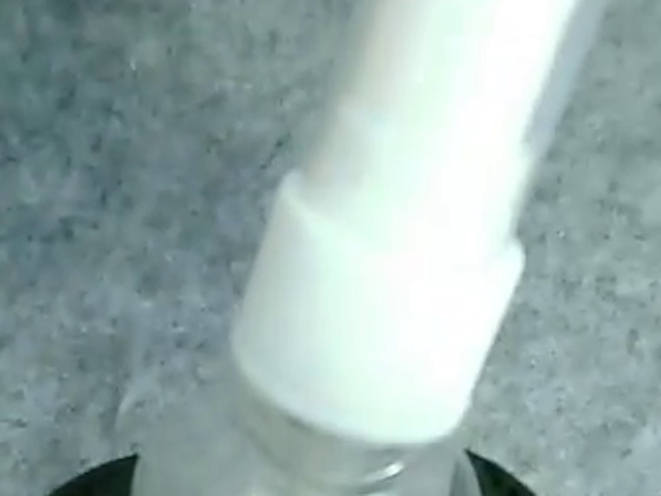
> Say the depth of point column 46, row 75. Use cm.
about 15.1 cm
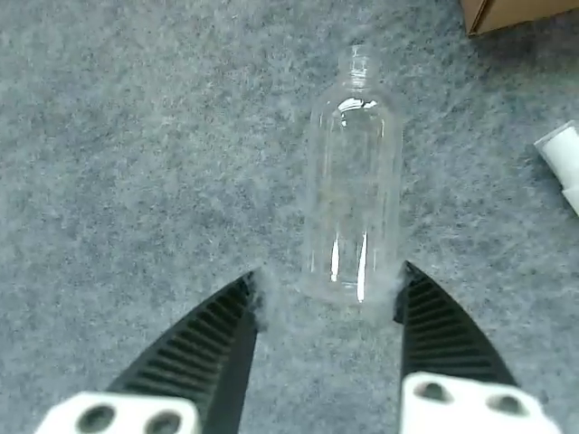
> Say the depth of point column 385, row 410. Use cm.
about 20.0 cm
